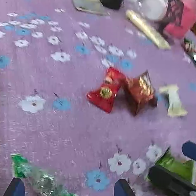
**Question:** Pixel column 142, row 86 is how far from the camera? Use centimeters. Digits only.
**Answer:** 22.0

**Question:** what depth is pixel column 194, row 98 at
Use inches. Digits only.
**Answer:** 12.4

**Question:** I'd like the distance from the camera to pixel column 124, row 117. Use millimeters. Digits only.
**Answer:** 216

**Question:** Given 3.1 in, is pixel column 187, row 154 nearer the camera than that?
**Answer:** No

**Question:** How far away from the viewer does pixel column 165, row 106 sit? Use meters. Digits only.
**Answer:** 0.262

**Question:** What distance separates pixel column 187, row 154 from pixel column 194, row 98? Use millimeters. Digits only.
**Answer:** 167

